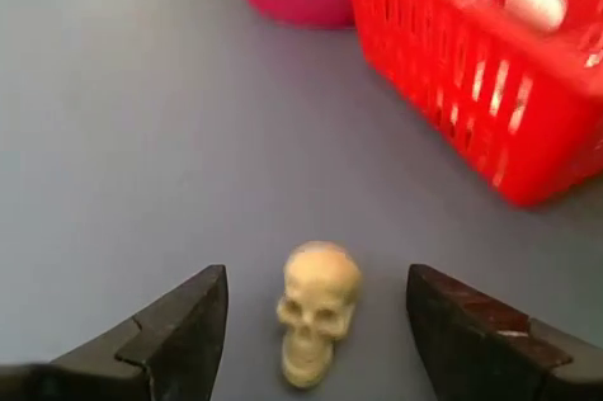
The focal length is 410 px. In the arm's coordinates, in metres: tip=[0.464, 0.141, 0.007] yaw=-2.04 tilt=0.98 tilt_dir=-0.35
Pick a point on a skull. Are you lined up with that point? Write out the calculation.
Skull: pixel (323, 274)
Spot straight below the gripper: (324, 288)
Offset right in the image ≈ 0.000 m
Offset up in the image ≈ -0.001 m
Image right, in the arm's axes = (cos(yaw), sin(yaw)) = (cos(-2.04), sin(-2.04)) = (-0.452, -0.892)
Image up, in the arm's axes = (-sin(yaw), cos(yaw)) = (0.892, -0.452)
Move = offset right × image right + offset up × image up = 0.000 × (-0.452, -0.892) + (-0.001) × (0.892, -0.452) = (-0.001, 0.000) m
Goal = tip + move = (0.464, 0.141) + (-0.001, 0.000) = (0.463, 0.141) m
Distance to move = √((-0.001)² + 0.000²) = 0.001 m
Lined up (within 0.02 m)? 0.001 < 0.02, so yes
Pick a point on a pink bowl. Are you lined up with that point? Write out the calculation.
Pink bowl: pixel (302, 12)
Spot straight below the gripper: (324, 288)
Offset right in the image ≈ -0.003 m
Offset up in the image ≈ 0.129 m
Image right, in the arm's axes = (cos(yaw), sin(yaw)) = (cos(-2.04), sin(-2.04)) = (-0.452, -0.892)
Image up, in the arm's axes = (-sin(yaw), cos(yaw)) = (0.892, -0.452)
Move = offset right × image right + offset up × image up = -0.003 × (-0.452, -0.892) + 0.129 × (0.892, -0.452) = (0.116, -0.056) m
Goal = tip + move = (0.464, 0.141) + (0.116, -0.056) = (0.580, 0.085) m
Distance to move = √(0.116² + (-0.056)²) = 0.129 m
Lined up (within 0.02 m)? 0.129 ≥ 0.02, so no
